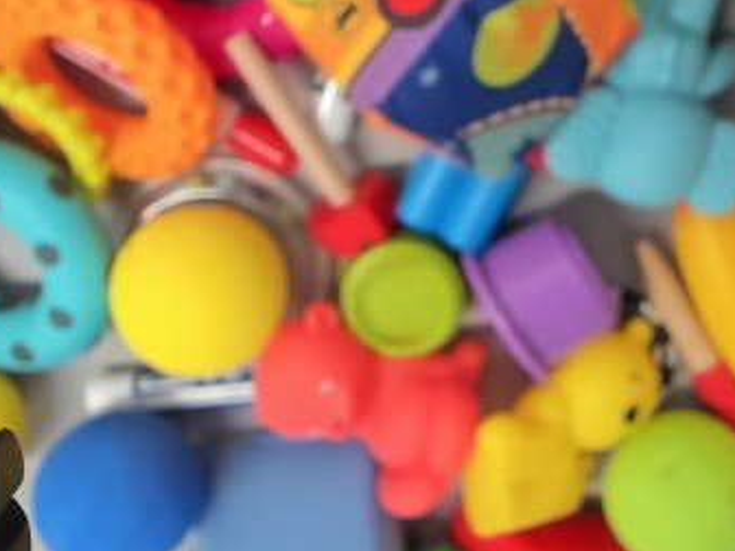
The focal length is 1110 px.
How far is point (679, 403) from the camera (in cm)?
45.3
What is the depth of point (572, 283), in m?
0.40
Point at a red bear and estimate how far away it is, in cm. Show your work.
Location: (364, 401)
Opposite edges: (255, 380), (471, 438)
Span in pixels = √((471 - 255)² + (438 - 380)²) = 224 px
Real span ≈ 8.1 cm
Depth = focal length · real span / span in pixels = 1110 · 8.1 / 224 = 40.1 cm
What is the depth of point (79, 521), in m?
0.40
